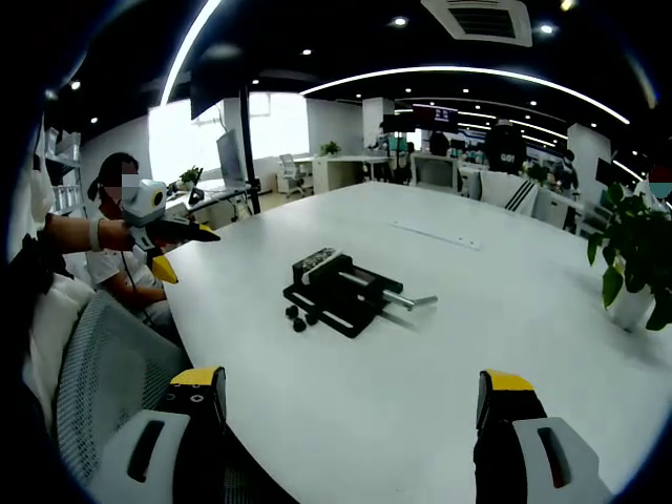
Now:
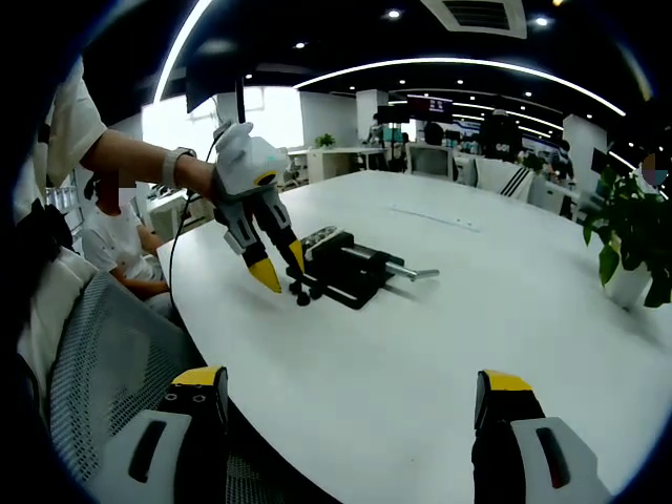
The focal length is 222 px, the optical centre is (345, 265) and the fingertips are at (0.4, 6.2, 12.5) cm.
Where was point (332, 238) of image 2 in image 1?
[330, 262]
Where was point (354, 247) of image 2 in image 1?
[352, 271]
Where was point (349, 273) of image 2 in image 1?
[345, 299]
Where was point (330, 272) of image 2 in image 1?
[326, 297]
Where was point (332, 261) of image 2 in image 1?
[329, 286]
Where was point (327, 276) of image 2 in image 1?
[323, 301]
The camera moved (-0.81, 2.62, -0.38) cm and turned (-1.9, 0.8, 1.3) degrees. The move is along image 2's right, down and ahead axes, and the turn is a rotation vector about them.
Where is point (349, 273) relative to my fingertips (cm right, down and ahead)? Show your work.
In image 1: (345, 299)
Lens distortion: small
Without the rotation = (345, 299) rotated by (1.9, -0.8, -1.3) degrees = (343, 292)
Parallax in y = 292 - 273 = 19 px
Pixels from centre = 292 - 265 = 27 px
Depth = (focal length · move down - pixels from centre · move ahead) / parallax = (222 · 2.62 - 27 · (-0.38)) / 19 = (581.64 - (-10.26)) / 19 = 591.9 / 19 = 31.2 cm
Right of the camera = (x - centre x) · depth / focal length = (349 - 345) · 31.2 / 222 = 0.6 cm
Down from the camera = (y - centre y) · depth / focal length = (273 - 265) · 31.2 / 222 = 1.1 cm
Offset = (right, down, depth) - fingertips = (0.6, 1.1, 31.2) - (0.4, 6.2, 12.5) = (0.2, -5.1, 18.7) cm
Between the fingers? no
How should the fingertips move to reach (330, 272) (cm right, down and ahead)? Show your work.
In image 1: (326, 297)
Lens distortion: small
Without the rotation = (326, 297) rotated by (1.9, -0.8, -1.3) degrees = (324, 290)
Parallax in y = 290 - 272 = 18 px
Pixels from centre = 290 - 265 = 25 px
Depth = (focal length · move down - pixels from centre · move ahead) / parallax = (222 · 2.62 - 25 · (-0.38)) / 18 = (581.64 - (-9.5)) / 18 = 591.14 / 18 = 32.8 cm
Right of the camera = (x - centre x) · depth / focal length = (330 - 345) · 32.8 / 222 = -2.2 cm
Down from the camera = (y - centre y) · depth / focal length = (272 - 265) · 32.8 / 222 = 1.0 cm
Offset = (right, down, depth) - fingertips = (-2.2, 1.0, 32.8) - (0.4, 6.2, 12.5) = (-2.6, -5.2, 20.3) cm
Between the fingers? no
